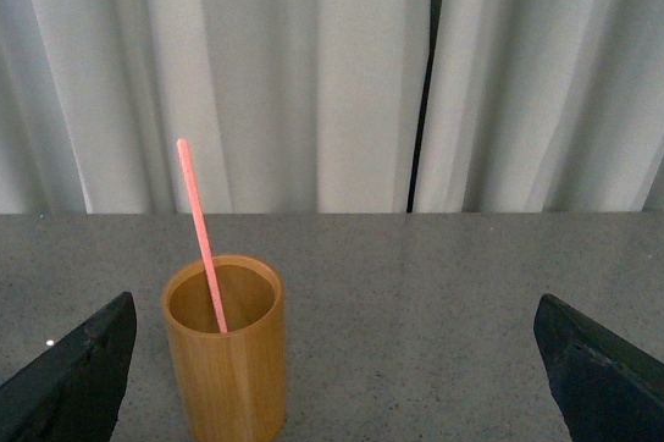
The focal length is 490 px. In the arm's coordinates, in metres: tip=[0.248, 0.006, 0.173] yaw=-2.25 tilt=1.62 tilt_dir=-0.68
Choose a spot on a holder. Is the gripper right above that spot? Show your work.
Holder: at (228, 369)
Going straight down, the gripper lands: below the picture
Offset right in the picture ≈ -0.048 m
Offset up in the picture ≈ 0.140 m
Picture right, in the arm's axes = (cos(yaw), sin(yaw)) = (cos(-2.25), sin(-2.25)) = (-0.628, -0.778)
Picture up, in the arm's axes = (-sin(yaw), cos(yaw)) = (0.778, -0.628)
Move = offset right · picture right + offset up · picture up = -0.048 · (-0.628, -0.778) + 0.140 · (0.778, -0.628) = (0.139, -0.051) m
Target = tip + move = (0.248, 0.006) + (0.139, -0.051) = (0.387, -0.045) m
Length of the move = √(0.139² + (-0.051)²) = 0.148 m
Lined up (within 0.02 m)? 0.148 ≥ 0.02, so no
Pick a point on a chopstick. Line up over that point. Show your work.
Chopstick: at (200, 236)
Going straight down, the gripper lands: below the picture
Offset right in the picture ≈ -0.072 m
Offset up in the picture ≈ 0.212 m
Picture right, in the arm's axes = (cos(yaw), sin(yaw)) = (cos(-2.25), sin(-2.25)) = (-0.628, -0.778)
Picture up, in the arm's axes = (-sin(yaw), cos(yaw)) = (0.778, -0.628)
Move = offset right · picture right + offset up · picture up = -0.072 · (-0.628, -0.778) + 0.212 · (0.778, -0.628) = (0.210, -0.077) m
Target = tip + move = (0.248, 0.006) + (0.210, -0.077) = (0.458, -0.071) m
Length of the move = √(0.210² + (-0.077)²) = 0.224 m
Lined up before moving (within 0.02 m)? 0.224 ≥ 0.02, so no
